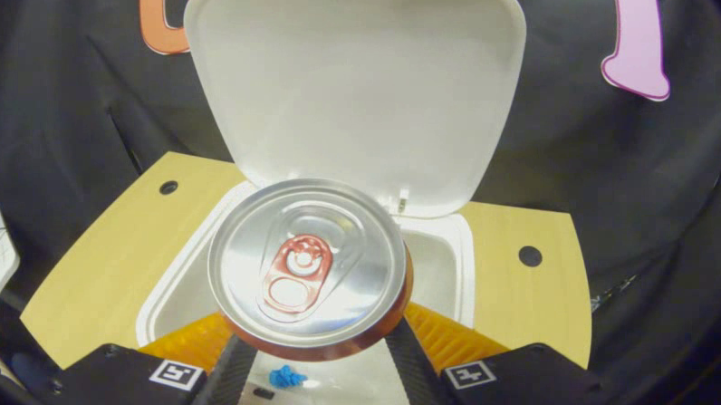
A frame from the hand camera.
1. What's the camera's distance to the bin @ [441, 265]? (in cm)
That's 22.2 centimetres.
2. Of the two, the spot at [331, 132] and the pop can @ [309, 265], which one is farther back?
It's the spot at [331, 132].
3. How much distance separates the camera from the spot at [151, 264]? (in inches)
18.2 inches or so.
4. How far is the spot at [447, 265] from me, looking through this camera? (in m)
0.210 metres.
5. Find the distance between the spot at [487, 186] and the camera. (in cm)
It's about 57.5 centimetres away.
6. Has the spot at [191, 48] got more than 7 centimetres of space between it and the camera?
yes
